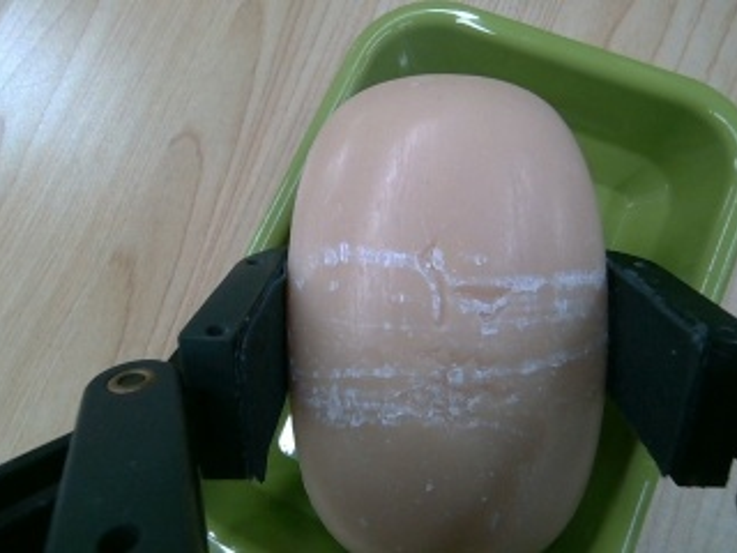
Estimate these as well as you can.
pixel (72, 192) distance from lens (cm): 15.9
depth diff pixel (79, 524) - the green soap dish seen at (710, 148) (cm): -5.1
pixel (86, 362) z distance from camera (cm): 14.7
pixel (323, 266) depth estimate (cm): 7.6
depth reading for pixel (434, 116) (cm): 7.8
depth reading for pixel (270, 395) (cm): 8.0
